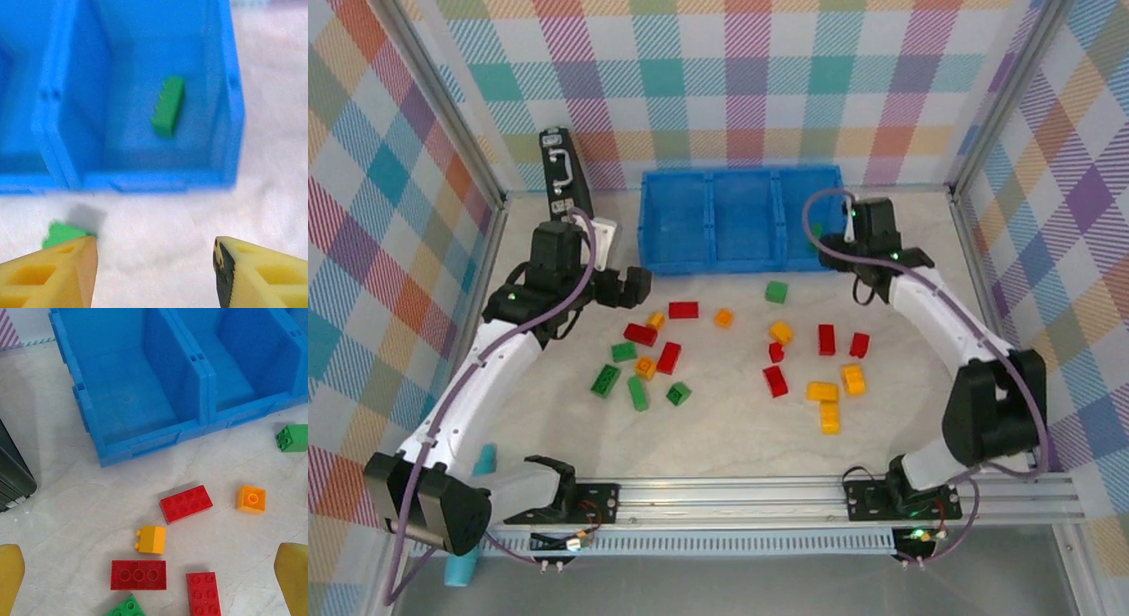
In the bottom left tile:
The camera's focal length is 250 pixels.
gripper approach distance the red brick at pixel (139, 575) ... 5 inches
